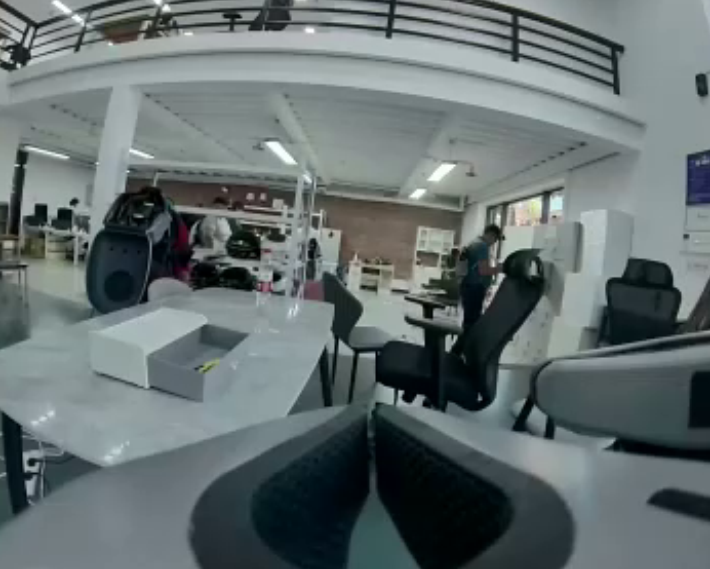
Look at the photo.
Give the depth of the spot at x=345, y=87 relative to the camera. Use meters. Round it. Somewhere near 2.35 meters.
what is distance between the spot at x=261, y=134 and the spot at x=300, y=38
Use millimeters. About 2376 millimeters.
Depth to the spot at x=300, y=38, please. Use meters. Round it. About 2.19 meters.
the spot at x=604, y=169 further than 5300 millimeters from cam No.
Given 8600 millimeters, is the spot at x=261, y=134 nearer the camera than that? Yes.
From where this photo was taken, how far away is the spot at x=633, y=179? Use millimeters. The spot at x=633, y=179 sits about 2416 millimeters away.
